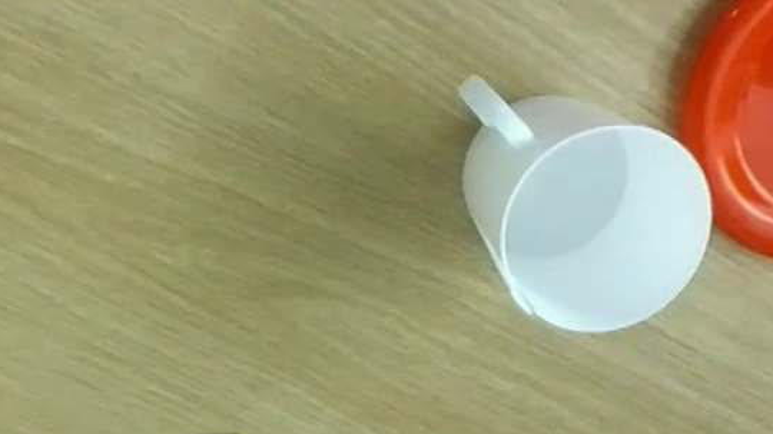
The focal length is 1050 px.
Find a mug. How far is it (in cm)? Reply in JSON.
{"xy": [584, 184], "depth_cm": 42.0}
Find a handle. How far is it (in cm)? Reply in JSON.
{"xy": [483, 98], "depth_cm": 34.6}
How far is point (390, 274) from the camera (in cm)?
44.1
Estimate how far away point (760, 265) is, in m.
0.453
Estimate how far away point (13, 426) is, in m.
0.454
